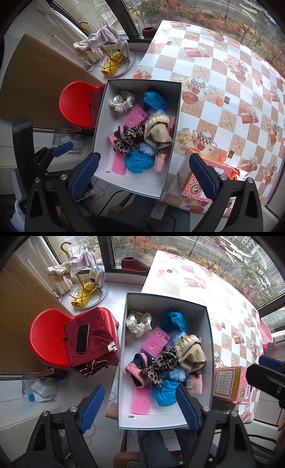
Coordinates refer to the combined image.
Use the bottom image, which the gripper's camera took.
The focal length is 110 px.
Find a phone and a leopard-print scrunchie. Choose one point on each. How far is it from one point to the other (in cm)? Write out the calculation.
Phone: pixel (82, 337), depth ≈ 52.7 cm
Leopard-print scrunchie: pixel (162, 364), depth ≈ 21.5 cm
Difference across the image ≈ 37.5 cm
Depth difference = 52.7 − 21.5 = 31.2 cm
Distance = √(difference across the image² + depth difference²) = √(37.5² + 31.2²) = 48.8 cm
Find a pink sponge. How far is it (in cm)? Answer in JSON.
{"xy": [155, 341], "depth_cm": 27.1}
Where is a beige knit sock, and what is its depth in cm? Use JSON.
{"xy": [191, 352], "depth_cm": 21.7}
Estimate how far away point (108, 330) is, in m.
0.54
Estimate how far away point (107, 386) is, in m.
0.81
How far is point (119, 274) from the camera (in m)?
0.80
